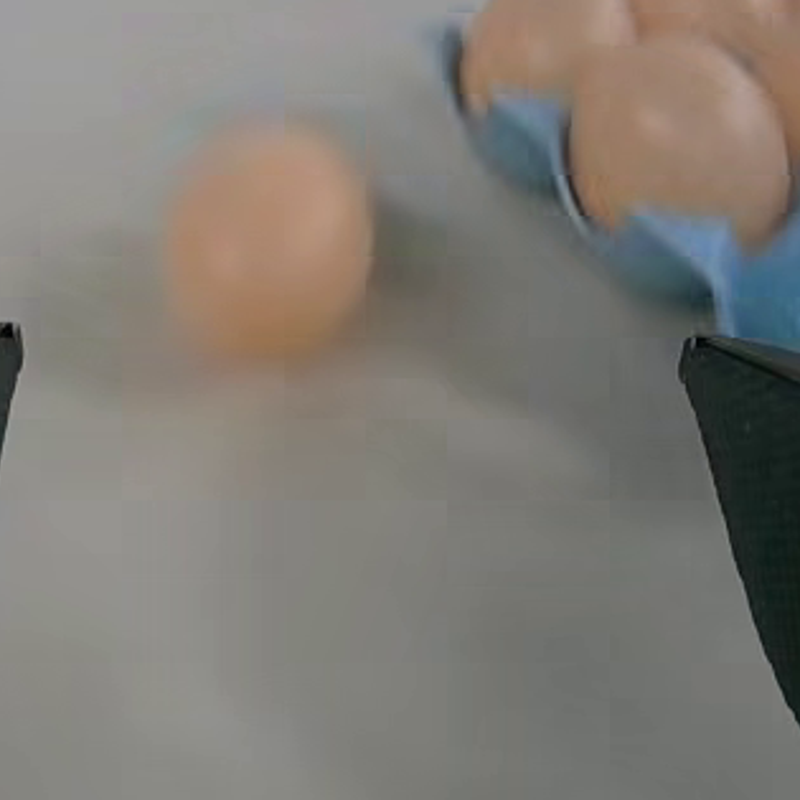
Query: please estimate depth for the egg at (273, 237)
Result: The egg at (273, 237) sits about 6.8 inches away.
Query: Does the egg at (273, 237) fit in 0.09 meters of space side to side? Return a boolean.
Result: true
